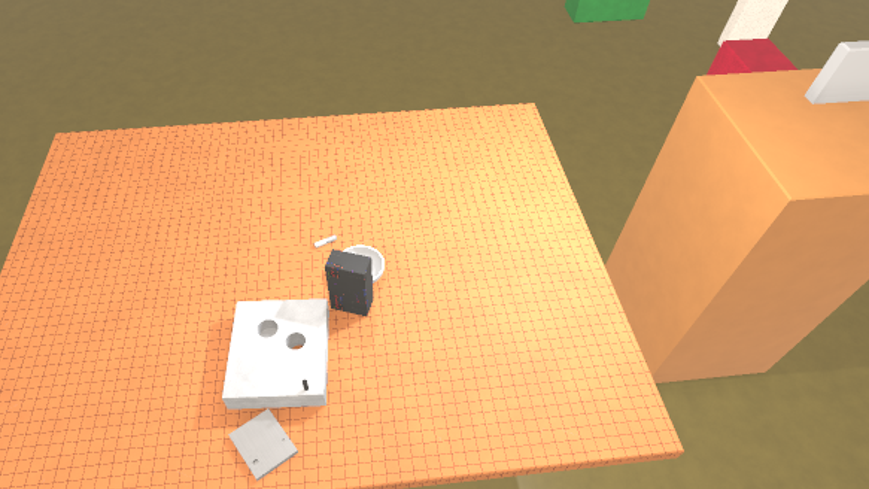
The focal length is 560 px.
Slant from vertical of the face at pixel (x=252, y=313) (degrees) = 90
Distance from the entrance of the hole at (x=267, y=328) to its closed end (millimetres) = 24
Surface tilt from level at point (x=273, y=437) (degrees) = 0
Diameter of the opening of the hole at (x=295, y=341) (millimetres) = 32
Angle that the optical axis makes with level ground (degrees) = 48
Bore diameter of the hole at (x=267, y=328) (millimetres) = 34
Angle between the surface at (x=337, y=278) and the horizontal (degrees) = 90
